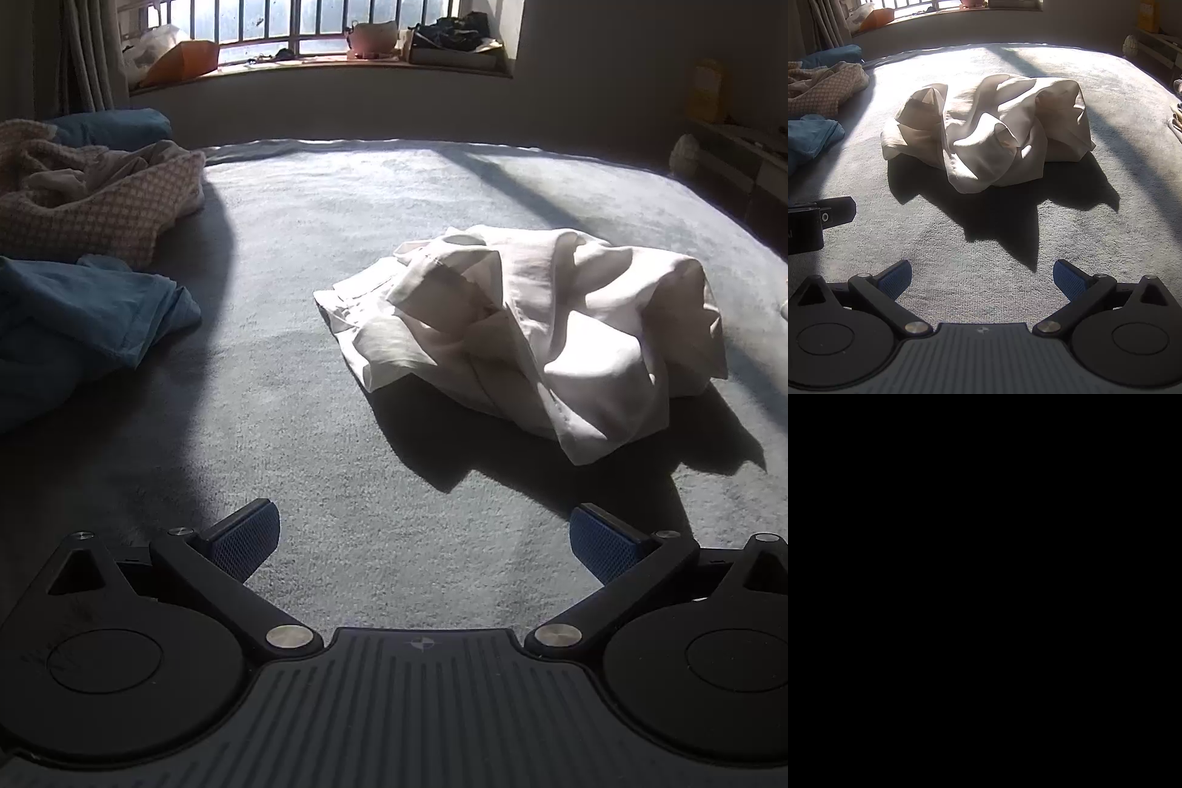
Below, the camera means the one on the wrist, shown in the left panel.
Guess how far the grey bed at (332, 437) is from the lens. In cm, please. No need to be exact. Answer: 30
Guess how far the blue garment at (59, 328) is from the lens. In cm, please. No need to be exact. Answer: 30
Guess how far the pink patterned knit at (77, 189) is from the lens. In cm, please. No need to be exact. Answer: 40
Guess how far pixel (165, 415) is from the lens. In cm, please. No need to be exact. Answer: 31
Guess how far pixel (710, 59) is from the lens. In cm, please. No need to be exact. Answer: 100
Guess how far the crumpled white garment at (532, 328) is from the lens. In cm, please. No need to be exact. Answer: 30
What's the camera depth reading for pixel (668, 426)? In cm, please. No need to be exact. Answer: 31
